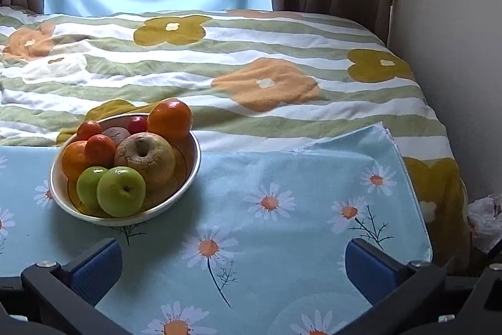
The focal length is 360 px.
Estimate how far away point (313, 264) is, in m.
0.374
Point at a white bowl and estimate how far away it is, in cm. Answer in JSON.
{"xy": [57, 179], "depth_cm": 43.4}
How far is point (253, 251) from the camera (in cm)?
38.8
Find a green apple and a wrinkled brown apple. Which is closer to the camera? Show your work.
Green apple: at (120, 187), depth ≈ 36.3 cm
Wrinkled brown apple: at (147, 152), depth ≈ 42.1 cm
Depths: 36.3 < 42.1
Answer: green apple
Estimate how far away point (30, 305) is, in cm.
7.8
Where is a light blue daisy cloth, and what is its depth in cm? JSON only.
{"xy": [244, 260], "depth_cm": 38.0}
